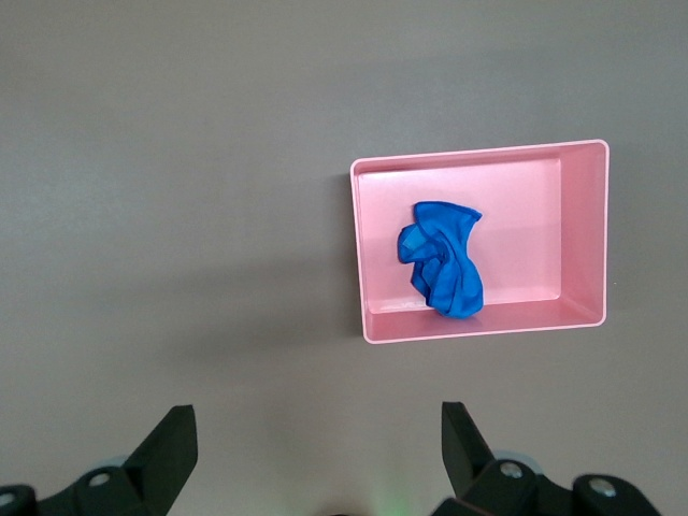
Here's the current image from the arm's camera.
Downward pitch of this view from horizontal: 81°
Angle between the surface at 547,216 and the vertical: 89°
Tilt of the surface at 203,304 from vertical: 90°
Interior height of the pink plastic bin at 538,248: 0.084 m
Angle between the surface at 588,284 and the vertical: 8°
